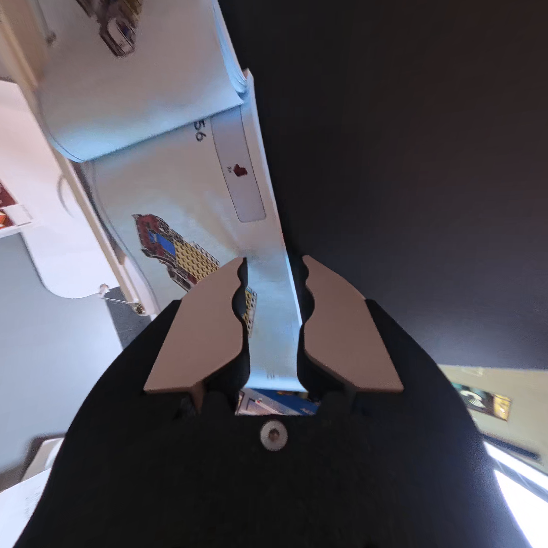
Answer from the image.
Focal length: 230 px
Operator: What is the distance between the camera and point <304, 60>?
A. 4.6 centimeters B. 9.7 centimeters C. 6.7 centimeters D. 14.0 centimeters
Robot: B.
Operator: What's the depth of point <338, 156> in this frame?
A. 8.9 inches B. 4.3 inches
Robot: B.
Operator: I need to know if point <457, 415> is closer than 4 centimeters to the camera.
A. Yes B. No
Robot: B.
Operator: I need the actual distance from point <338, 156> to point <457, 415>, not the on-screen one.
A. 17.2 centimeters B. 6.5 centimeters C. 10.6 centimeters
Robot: C.
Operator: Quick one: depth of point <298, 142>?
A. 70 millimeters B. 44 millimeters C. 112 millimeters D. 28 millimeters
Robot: C.
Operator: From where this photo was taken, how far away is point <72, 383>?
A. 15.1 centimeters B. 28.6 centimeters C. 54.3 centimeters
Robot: B.
